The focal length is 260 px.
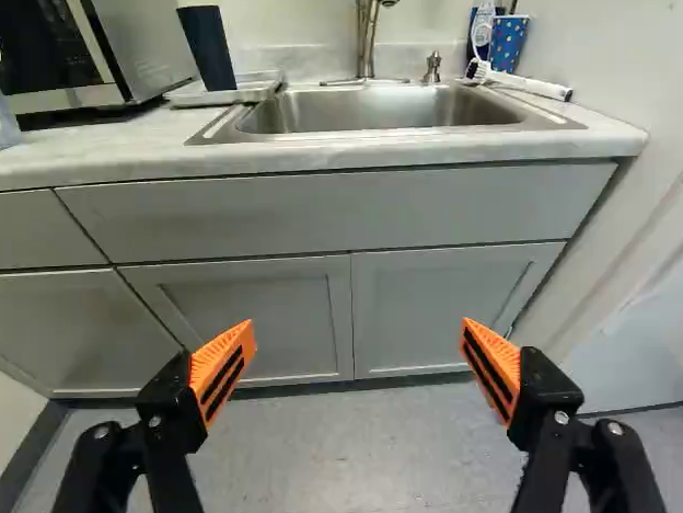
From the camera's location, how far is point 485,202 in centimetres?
45.9

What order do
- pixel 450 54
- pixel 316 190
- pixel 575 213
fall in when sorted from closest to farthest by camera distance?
pixel 316 190 < pixel 575 213 < pixel 450 54

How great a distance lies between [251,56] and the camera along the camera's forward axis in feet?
2.641

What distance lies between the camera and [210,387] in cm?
12.9

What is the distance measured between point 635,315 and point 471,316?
0.325 meters

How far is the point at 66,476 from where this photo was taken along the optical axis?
0.085 meters

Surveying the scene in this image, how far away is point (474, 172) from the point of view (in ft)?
1.380

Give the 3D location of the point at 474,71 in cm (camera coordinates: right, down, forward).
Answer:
(37.7, -52.2, 73.9)

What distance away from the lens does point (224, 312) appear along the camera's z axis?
64.9cm

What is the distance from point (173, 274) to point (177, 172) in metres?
0.231

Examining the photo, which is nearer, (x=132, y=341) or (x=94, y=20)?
(x=94, y=20)

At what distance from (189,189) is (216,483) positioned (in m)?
0.816

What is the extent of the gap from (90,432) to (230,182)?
0.375m

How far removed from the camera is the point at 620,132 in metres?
0.399

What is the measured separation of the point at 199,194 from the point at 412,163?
0.338 meters

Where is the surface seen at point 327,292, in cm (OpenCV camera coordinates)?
(-3.2, 8.5, 61.4)

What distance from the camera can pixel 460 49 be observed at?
792 mm

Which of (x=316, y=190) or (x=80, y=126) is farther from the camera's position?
(x=80, y=126)

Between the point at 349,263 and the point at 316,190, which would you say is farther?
the point at 349,263

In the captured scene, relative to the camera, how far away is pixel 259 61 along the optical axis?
813mm

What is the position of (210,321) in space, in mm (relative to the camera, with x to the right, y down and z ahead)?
(-329, 166, 670)

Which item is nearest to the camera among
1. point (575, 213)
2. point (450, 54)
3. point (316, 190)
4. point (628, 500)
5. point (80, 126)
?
point (628, 500)

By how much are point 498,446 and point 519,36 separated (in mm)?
1188
